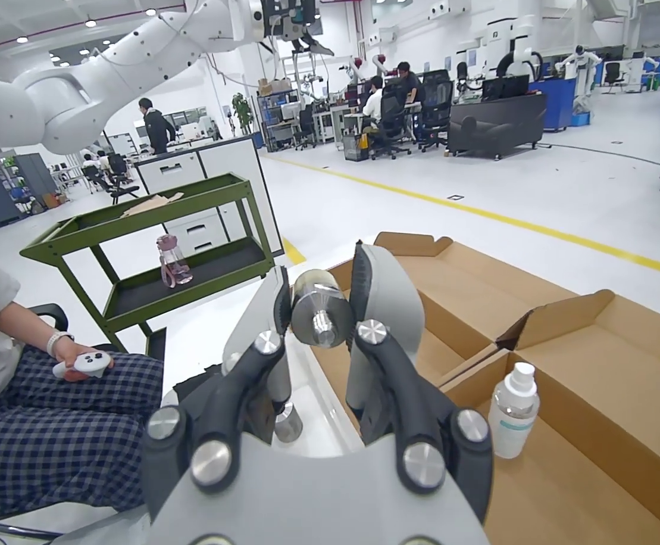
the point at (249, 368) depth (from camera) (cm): 8.1
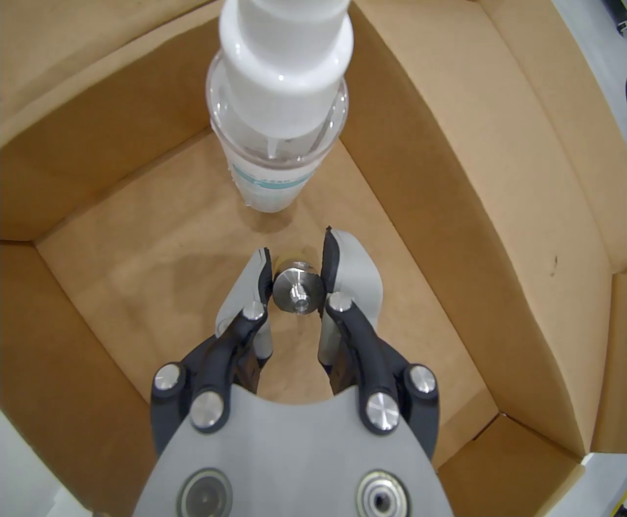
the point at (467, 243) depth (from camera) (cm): 12.4
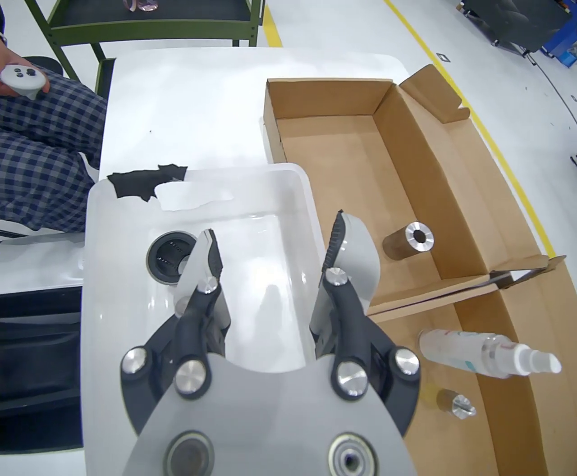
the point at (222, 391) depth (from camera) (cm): 5.5
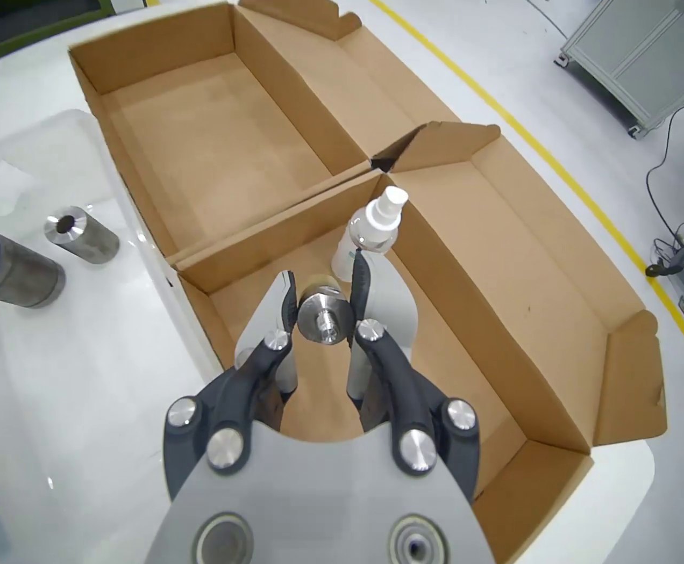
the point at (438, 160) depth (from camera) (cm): 31.0
